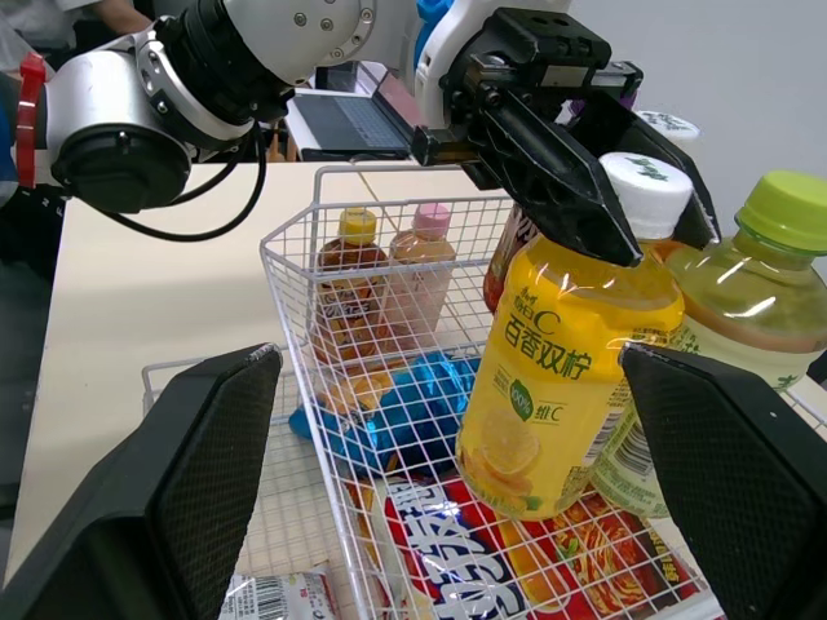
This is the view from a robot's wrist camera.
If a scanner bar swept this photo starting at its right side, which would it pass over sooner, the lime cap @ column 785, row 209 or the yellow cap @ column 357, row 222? the lime cap
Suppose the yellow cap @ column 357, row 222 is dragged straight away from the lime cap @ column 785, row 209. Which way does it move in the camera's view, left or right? left
